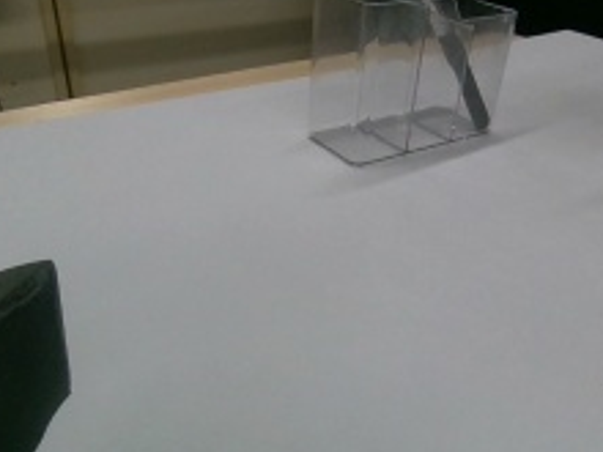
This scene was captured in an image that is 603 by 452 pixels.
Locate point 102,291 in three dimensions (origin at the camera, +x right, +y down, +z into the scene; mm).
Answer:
(-90, 30, 266)

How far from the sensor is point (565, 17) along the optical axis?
118.4cm

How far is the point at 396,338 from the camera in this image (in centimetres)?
24.8

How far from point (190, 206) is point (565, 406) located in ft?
0.69

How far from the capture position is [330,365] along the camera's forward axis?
0.763ft

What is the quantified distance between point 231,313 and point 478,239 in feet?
0.46

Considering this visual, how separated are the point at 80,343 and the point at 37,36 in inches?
53.40

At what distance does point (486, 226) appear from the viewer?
12.90 inches

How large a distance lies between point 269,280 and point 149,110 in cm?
22.6

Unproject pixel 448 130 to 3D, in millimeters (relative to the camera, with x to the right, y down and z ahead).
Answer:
(100, -65, 412)

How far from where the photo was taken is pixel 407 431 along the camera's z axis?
0.679 feet

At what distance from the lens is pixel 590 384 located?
0.757ft

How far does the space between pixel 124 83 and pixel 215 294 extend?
141.7cm

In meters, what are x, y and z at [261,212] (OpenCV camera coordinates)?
(-0.022, -0.007, 0.331)

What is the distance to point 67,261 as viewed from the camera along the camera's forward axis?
283mm

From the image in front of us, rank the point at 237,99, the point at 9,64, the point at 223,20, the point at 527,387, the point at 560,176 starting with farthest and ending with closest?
the point at 223,20
the point at 9,64
the point at 237,99
the point at 560,176
the point at 527,387

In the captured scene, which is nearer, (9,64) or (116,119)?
(116,119)

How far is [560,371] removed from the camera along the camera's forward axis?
236 millimetres

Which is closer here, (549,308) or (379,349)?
(379,349)

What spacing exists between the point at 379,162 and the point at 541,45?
36.0cm

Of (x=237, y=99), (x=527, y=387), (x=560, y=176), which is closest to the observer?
(x=527, y=387)

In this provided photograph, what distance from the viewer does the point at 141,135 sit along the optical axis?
412 mm

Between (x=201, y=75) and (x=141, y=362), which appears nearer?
(x=141, y=362)
